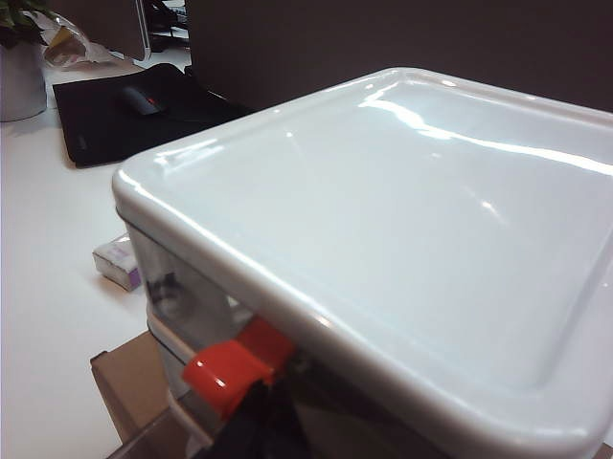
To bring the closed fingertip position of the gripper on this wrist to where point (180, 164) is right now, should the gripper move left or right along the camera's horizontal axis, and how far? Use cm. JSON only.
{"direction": "left", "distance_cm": 3.0}

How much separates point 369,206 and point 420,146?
4.5 cm

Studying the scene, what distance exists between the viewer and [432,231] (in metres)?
0.111

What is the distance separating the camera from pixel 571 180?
13.7 cm

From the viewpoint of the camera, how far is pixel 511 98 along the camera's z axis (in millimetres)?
191

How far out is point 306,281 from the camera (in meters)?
0.091

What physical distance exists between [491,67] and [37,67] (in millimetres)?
736

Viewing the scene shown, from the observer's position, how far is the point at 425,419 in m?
0.074

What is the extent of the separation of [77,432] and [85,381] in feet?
0.147

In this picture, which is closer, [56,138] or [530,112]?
[530,112]

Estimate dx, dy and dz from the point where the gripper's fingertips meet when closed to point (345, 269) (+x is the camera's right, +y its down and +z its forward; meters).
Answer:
(0.016, -0.028, 0.002)

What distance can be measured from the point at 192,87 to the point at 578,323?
88.0 cm

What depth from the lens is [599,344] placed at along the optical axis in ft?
0.271

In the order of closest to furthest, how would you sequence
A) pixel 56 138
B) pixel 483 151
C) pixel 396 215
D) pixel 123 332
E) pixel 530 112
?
pixel 396 215
pixel 483 151
pixel 530 112
pixel 123 332
pixel 56 138

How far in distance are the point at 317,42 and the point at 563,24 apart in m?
0.318

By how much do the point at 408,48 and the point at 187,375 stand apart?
1.656 ft

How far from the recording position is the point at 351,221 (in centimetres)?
11.3

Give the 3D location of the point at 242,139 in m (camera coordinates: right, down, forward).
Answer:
(-0.023, -0.030, 0.146)

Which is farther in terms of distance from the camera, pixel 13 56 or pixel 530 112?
pixel 13 56

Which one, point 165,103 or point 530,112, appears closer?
point 530,112

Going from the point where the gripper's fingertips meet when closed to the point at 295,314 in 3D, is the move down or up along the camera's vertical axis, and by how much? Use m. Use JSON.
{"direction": "up", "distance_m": 0.020}

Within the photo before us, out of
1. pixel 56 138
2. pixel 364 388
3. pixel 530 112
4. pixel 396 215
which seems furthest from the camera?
pixel 56 138

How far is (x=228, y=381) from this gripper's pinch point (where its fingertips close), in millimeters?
10

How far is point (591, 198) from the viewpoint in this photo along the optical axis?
0.128 meters

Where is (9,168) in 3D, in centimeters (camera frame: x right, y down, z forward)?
(-43.5, -8.5, 62.7)

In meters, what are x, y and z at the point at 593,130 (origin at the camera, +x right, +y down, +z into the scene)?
(0.109, -0.038, 0.169)

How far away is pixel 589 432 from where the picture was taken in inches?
2.69
